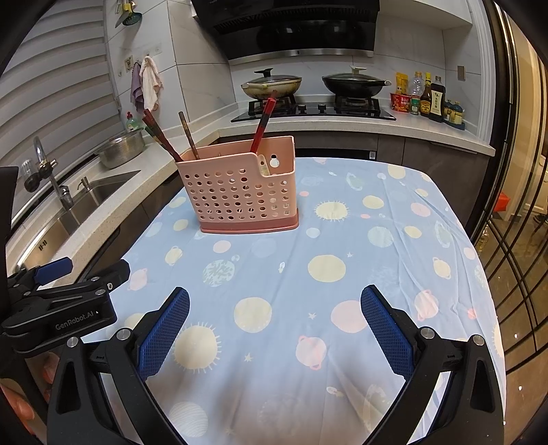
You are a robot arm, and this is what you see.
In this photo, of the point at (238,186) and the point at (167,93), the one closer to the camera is the point at (238,186).
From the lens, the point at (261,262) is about 315mm away.
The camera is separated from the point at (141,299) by 277mm.
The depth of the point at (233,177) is 301mm.
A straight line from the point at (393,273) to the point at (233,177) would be 272mm long.
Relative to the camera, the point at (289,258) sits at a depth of 316mm.
